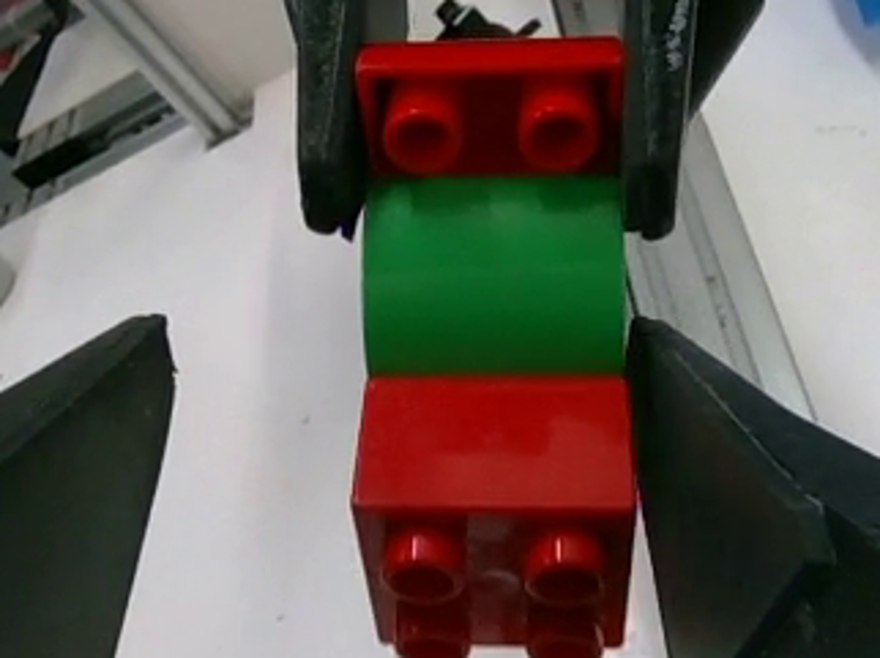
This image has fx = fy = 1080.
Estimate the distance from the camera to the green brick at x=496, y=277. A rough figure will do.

Roughly 127mm

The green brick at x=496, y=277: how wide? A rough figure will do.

Roughly 31mm

